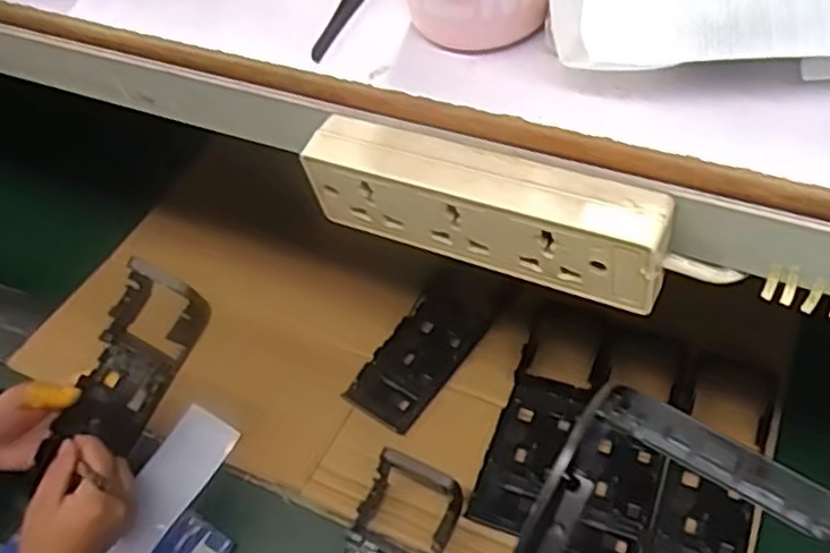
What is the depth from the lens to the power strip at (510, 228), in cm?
35.3
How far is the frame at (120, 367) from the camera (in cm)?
69.0
